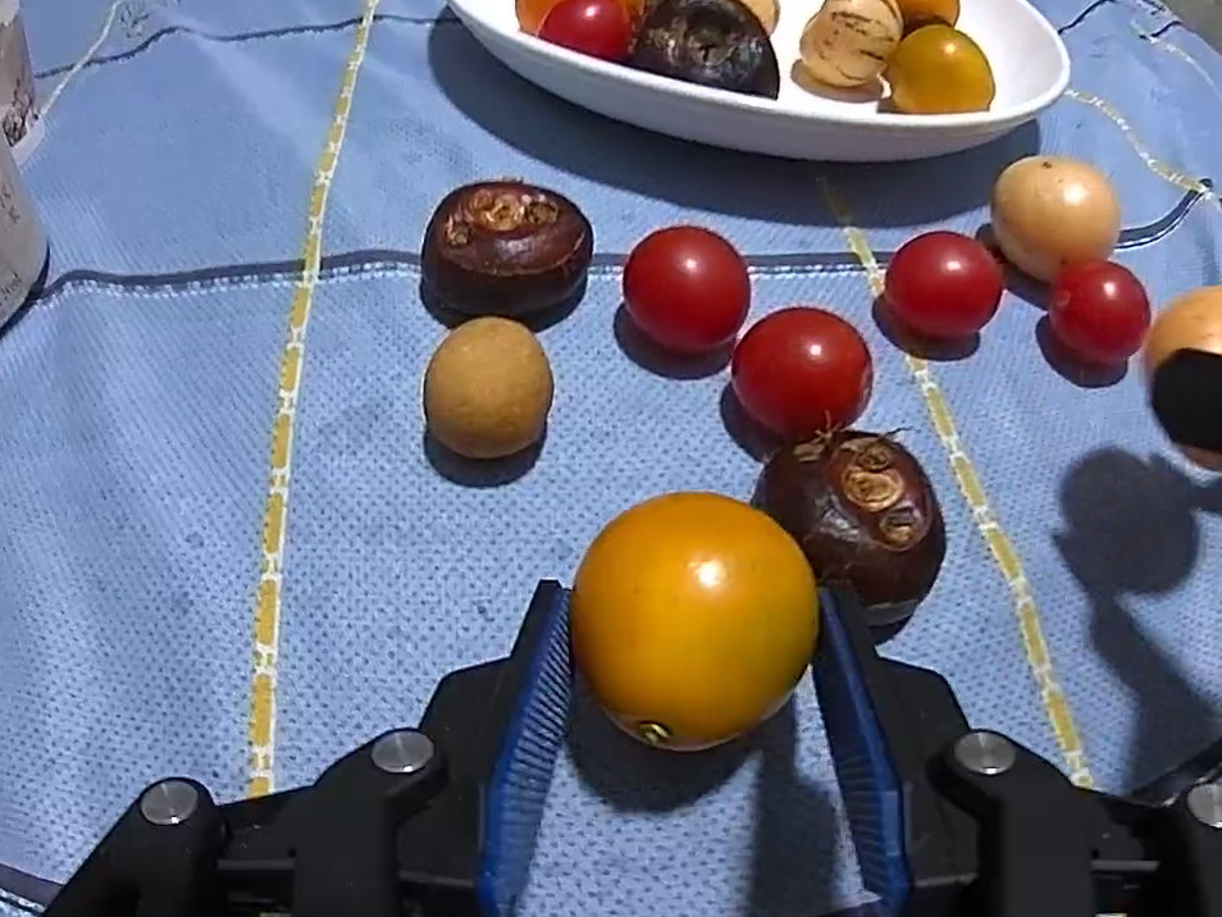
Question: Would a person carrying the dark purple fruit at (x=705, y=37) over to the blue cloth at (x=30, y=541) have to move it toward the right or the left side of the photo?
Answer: left

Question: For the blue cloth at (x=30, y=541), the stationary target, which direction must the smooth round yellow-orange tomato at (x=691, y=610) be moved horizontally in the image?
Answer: left

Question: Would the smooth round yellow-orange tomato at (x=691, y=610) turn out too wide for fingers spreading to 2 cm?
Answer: Yes

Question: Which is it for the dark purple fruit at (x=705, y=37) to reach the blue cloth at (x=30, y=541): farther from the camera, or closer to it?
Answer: closer

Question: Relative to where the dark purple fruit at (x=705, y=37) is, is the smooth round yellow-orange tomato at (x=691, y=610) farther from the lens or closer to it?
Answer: closer

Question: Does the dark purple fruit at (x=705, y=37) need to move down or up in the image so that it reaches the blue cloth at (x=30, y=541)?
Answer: down

